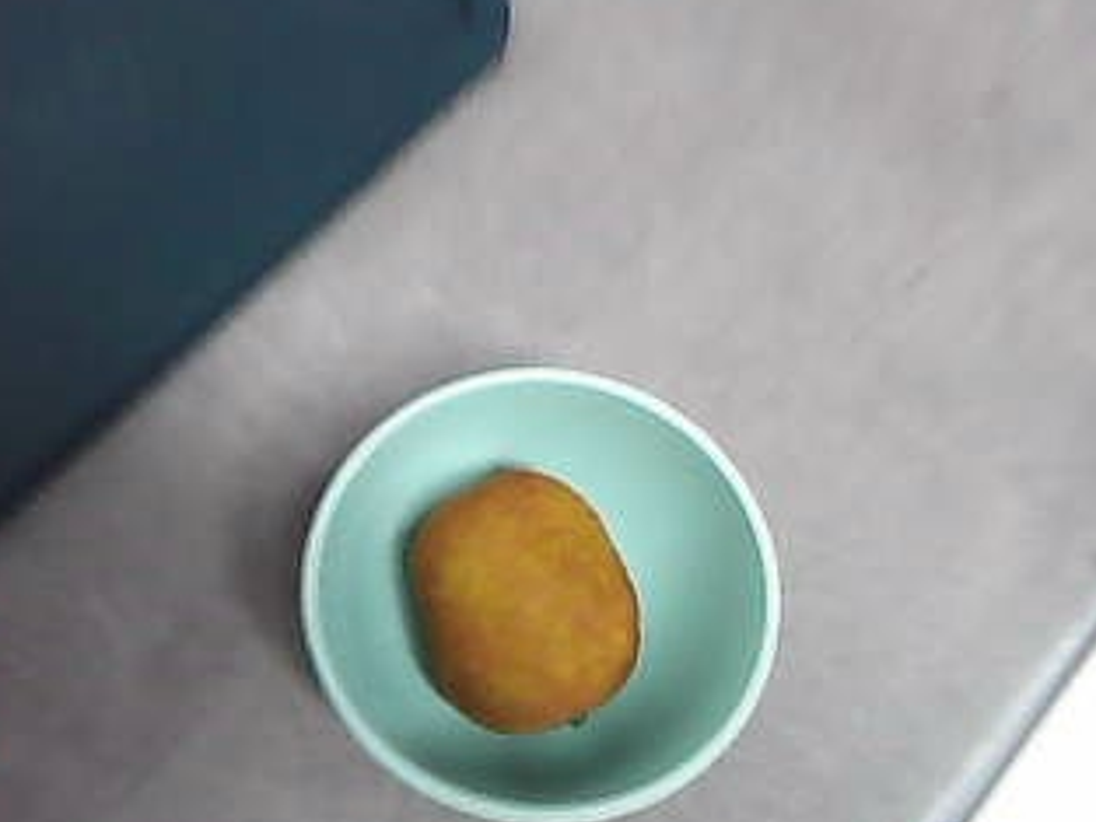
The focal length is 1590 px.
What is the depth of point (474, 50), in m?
0.507
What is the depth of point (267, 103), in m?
0.493
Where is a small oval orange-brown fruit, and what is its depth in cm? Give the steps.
Location: (526, 599)
Edge pixels: (462, 490), (576, 718)
Span in pixels = sqrt((576 - 462)^2 + (718 - 490)^2) = 255 px
Physical span: about 6.8 cm
Depth = focal length * physical span / span in pixels = 1590 * 6.8 / 255 = 42.4 cm
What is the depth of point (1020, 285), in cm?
51.1
